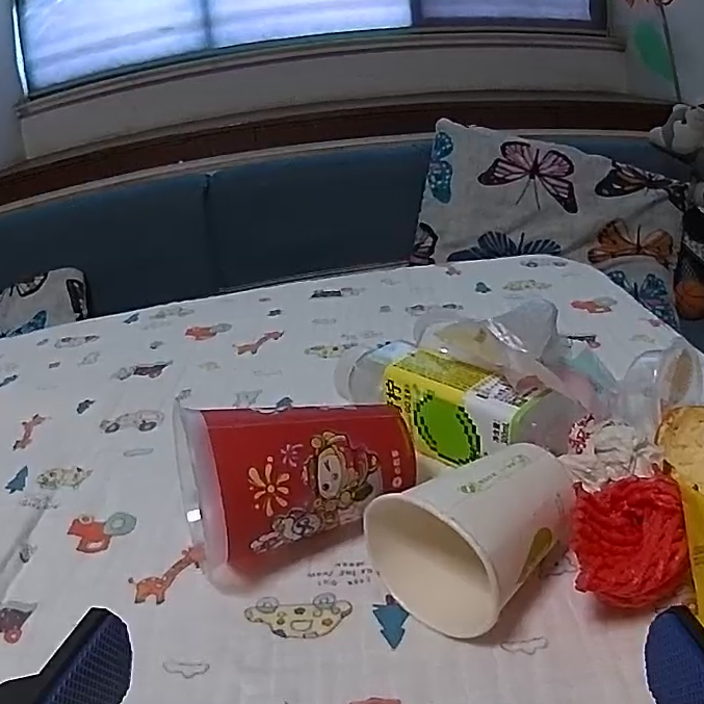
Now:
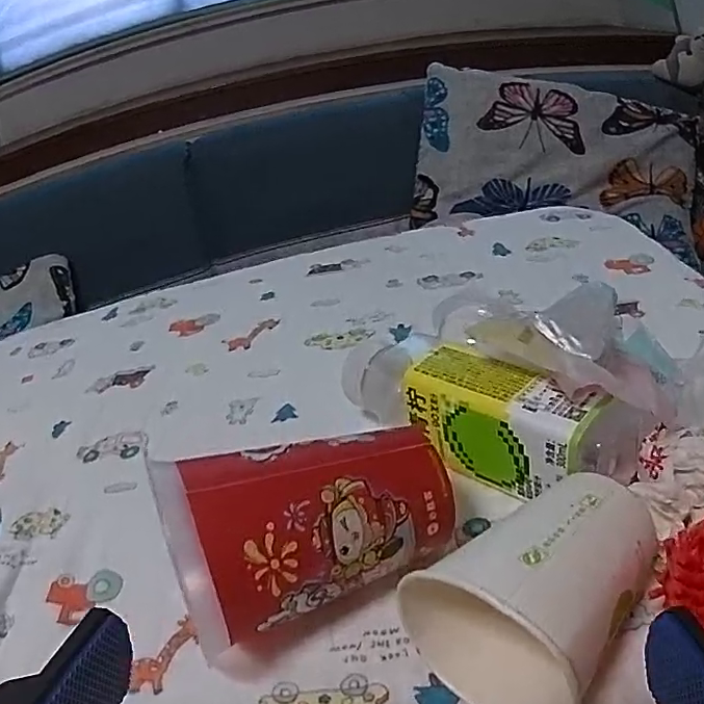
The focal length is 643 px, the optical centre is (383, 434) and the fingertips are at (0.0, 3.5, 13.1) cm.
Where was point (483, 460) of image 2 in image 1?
[444, 441]
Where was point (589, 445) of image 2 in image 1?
[526, 424]
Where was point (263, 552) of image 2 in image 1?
[262, 478]
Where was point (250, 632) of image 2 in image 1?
[244, 550]
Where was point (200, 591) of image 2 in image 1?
[206, 515]
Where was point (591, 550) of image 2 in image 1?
[517, 493]
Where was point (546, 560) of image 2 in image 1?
[479, 492]
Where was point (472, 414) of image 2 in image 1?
[437, 401]
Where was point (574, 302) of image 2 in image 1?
[521, 311]
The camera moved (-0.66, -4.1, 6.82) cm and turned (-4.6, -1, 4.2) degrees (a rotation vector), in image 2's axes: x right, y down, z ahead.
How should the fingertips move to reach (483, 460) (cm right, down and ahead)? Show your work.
Match in image 1: (444, 441)
Lens distortion: small
Corrected for the turn = (444, 441) rotated by (4.6, 1, -4.2) degrees = (454, 384)
Shift in y = 384 - 460 = -76 px
Pixels from centre = 384 - 434 = -50 px
Depth = (focal length × move down - pixels from centre × move ahead) / shift = (643 × (-4.1) - (-50) × 6.82) / (-76) = (-2636.3 - (-341)) / (-76) = -2295.3 / (-76) = 30.2 cm
Right of the camera = (x - centre x) × depth / focal length = (483 - 383) × 30.2 / 643 = 4.7 cm
Down from the camera = (y - centre y) × depth / focal length = (460 - 434) × 30.2 / 643 = 1.2 cm
From the fingertips = (right, down, depth) - fingertips = (4.7, 1.2, 30.2) - (0.0, 3.5, 13.1) = (4.7, -2.3, 17.1) cm
If I closed now, would that point be between the fingertips? no
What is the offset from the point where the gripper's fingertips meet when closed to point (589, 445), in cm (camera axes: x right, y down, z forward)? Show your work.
Match in image 1: (526, 424)
Lens distortion: small
Corrected for the turn = (526, 424) rotated by (4.6, 1, -4.2) degrees = (536, 361)
Shift in y = 361 - 445 = -84 px
Pixels from centre = 361 - 434 = -73 px
Depth = (focal length × move down - pixels from centre × move ahead) / shift = (643 × (-4.1) - (-73) × 6.82) / (-84) = (-2636.3 - (-497.86)) / (-84) = -2138.44 / (-84) = 25.5 cm
Right of the camera ≈ 8.5 cm
Down from the camera ≈ 0.5 cm
From the fingertips = (right, down, depth) - fingertips = (8.5, 0.5, 25.5) - (0.0, 3.5, 13.1) = (8.5, -3.0, 12.4) cm
If I closed now, would that point be between the fingertips? no
